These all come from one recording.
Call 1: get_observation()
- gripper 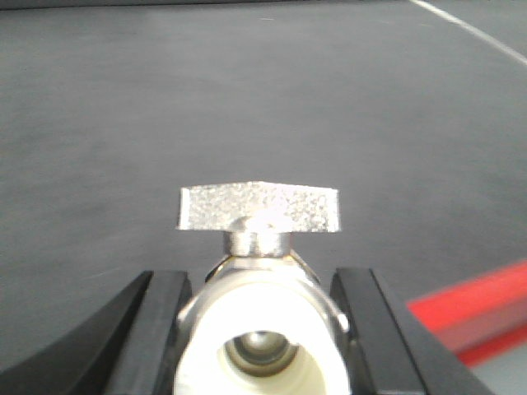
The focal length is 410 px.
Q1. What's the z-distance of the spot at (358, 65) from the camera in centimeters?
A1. I'd estimate 91.6 cm.

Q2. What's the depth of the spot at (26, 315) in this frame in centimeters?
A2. 38.8 cm from the camera.

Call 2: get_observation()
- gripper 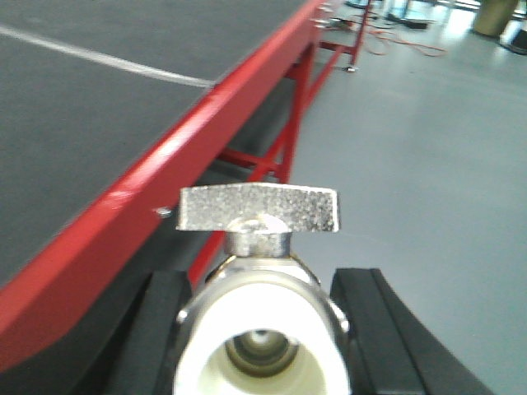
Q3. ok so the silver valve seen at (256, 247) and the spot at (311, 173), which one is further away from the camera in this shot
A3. It's the spot at (311, 173).

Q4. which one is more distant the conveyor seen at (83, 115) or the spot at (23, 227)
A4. The conveyor seen at (83, 115), it's more distant.

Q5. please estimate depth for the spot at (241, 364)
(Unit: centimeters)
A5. The camera is 10.8 cm from the spot at (241, 364).

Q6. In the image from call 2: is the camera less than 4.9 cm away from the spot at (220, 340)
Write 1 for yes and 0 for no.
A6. 0

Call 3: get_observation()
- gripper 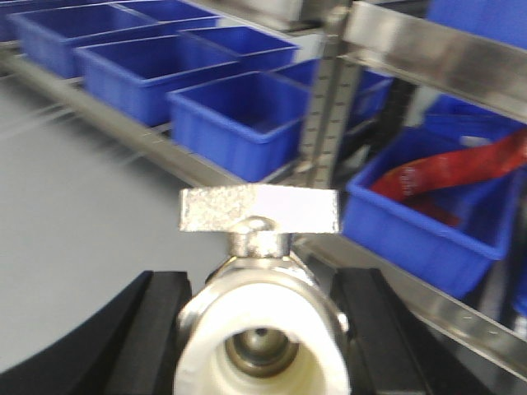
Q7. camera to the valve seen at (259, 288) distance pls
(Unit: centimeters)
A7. Looks like 10.2 cm.

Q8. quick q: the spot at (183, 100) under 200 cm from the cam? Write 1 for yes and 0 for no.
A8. 1

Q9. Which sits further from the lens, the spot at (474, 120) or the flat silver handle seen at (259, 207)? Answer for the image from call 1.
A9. The spot at (474, 120) is further.

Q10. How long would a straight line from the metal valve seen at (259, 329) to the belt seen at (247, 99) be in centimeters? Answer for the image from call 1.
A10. I'd say 67.3 cm.

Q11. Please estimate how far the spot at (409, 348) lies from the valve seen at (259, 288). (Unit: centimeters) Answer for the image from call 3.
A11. Close to 3.4 cm.

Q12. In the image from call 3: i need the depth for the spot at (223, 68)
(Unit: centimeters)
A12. It's 164.2 cm away.

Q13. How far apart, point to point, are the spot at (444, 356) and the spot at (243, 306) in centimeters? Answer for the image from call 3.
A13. Just about 4.1 cm.

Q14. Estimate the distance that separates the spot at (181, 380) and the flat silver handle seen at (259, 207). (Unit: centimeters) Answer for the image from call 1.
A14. Best guess: 4.9 cm.

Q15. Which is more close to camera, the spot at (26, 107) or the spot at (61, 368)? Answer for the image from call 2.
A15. The spot at (61, 368) is closest.

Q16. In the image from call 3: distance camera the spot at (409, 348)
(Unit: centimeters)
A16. It's about 8.6 cm away.

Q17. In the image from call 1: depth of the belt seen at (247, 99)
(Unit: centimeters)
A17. 74.8 cm.

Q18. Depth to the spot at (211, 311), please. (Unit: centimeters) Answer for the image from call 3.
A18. The camera is 9.9 cm from the spot at (211, 311).

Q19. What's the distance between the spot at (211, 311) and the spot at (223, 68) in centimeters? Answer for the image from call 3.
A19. 160.8 cm or so.

